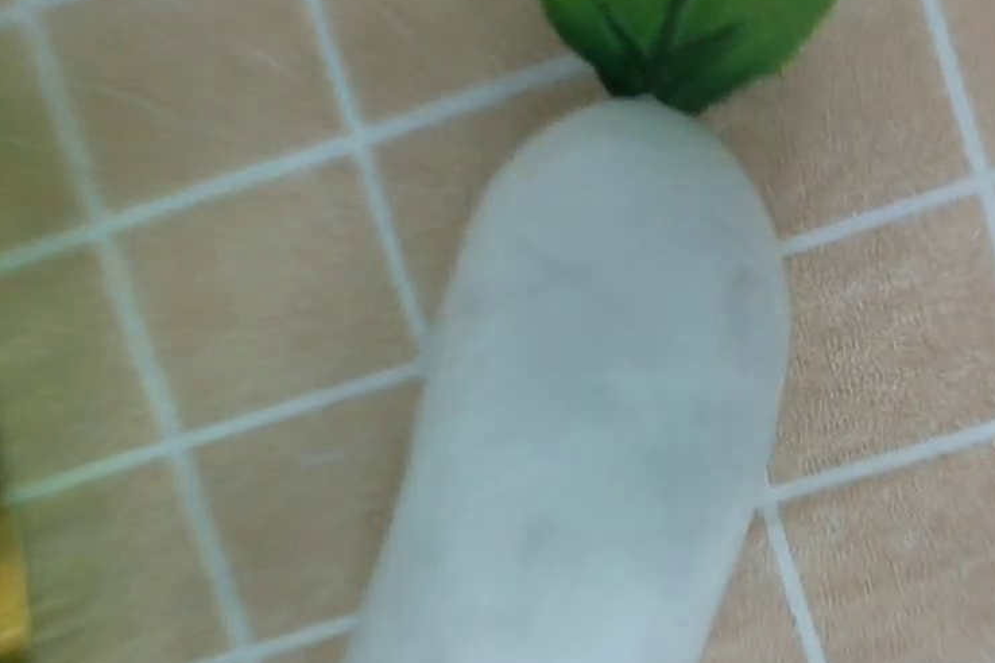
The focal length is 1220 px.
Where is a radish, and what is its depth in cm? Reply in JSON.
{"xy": [581, 491], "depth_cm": 14.7}
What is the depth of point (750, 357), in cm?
14.9
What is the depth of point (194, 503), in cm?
20.6
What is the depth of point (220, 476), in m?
0.20
